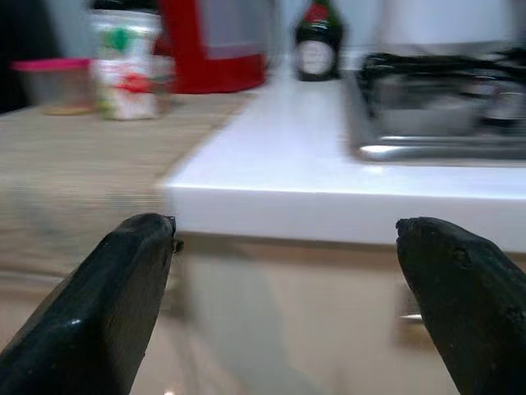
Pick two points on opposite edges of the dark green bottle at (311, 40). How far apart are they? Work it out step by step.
Actual size ≈ 8.2 cm
Edge pixels: (295, 40), (341, 40)
Size in pixels = 341 − 295 = 46 px
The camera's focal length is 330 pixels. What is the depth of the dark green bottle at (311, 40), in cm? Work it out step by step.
Distance from the camera = focal length × actual size / size in pixels = 330 × 8.2 / 46 = 58.8 cm
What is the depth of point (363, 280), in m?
0.24
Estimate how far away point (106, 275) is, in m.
0.06
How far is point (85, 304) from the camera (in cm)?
5.8
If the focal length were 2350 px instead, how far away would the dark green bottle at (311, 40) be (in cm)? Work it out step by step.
Distance from the camera = focal length × actual size / size in pixels = 2350 × 8.2 / 46 = 418.9 cm
